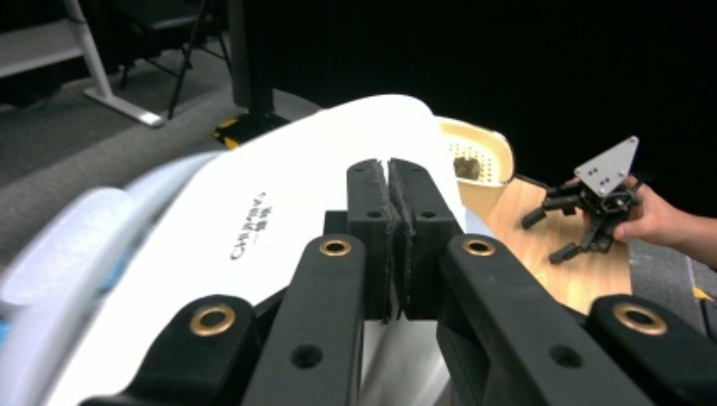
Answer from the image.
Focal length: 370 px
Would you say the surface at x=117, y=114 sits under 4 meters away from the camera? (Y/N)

Y

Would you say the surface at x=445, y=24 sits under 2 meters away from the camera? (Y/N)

Y

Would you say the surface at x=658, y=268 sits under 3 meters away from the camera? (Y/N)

Y

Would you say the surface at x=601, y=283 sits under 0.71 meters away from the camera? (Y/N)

Y

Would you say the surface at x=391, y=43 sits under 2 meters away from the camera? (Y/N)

Y

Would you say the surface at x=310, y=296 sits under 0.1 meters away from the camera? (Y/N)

Y

